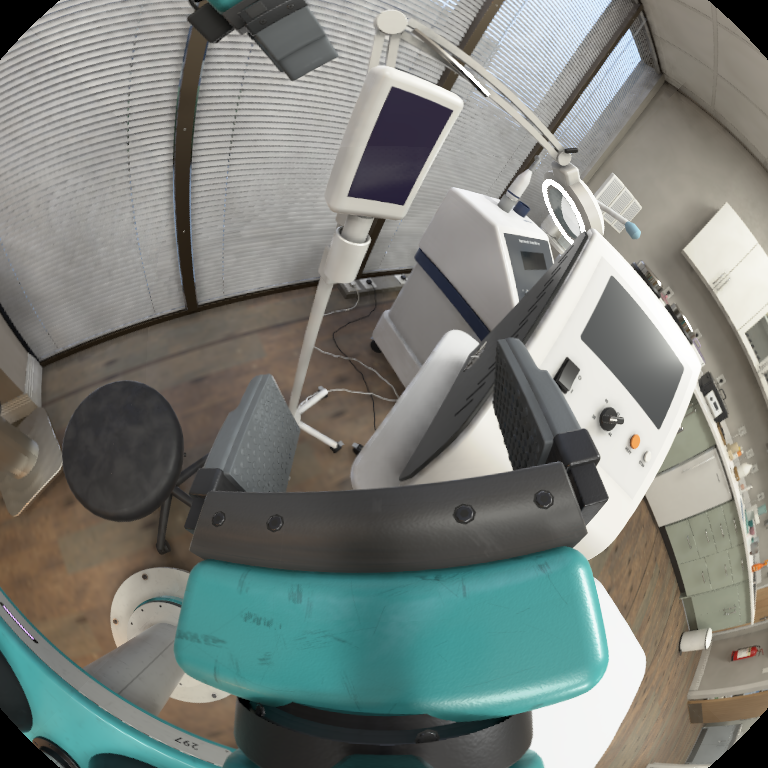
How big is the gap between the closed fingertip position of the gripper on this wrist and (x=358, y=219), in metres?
0.274

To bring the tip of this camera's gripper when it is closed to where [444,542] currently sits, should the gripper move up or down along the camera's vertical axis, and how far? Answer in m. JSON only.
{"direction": "down", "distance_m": 0.029}

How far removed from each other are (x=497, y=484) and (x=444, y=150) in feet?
5.571

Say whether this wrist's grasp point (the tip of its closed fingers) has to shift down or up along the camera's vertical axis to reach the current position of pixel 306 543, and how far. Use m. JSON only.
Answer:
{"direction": "down", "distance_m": 0.032}

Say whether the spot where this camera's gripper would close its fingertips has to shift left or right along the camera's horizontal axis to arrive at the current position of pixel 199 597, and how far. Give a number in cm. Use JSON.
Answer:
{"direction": "left", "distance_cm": 4.3}

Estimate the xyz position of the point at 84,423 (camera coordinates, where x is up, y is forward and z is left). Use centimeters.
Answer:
(-8.8, 43.7, 67.0)

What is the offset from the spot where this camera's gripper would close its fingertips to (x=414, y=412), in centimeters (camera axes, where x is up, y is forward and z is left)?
(-4.6, 38.5, -5.1)

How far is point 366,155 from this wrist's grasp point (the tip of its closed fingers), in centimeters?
25.2

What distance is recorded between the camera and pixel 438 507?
0.060 meters

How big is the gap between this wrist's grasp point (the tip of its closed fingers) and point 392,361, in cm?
129.1

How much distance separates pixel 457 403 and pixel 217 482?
0.366 meters

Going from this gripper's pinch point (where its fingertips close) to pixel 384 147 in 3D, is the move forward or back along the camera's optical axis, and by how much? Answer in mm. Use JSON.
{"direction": "forward", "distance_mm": 104}

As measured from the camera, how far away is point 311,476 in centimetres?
114.2

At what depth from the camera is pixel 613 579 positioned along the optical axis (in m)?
1.370

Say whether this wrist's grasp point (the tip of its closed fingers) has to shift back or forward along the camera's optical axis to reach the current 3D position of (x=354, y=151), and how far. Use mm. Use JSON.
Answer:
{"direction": "forward", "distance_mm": 101}

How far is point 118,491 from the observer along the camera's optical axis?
41.7cm

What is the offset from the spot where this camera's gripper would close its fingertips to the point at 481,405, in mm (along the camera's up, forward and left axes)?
(-21, 191, -107)

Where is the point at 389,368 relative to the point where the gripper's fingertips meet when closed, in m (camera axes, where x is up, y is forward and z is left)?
(0.083, 1.435, -0.027)

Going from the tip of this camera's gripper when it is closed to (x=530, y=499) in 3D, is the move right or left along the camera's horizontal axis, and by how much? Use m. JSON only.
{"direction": "right", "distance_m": 0.030}

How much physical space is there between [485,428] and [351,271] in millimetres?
258
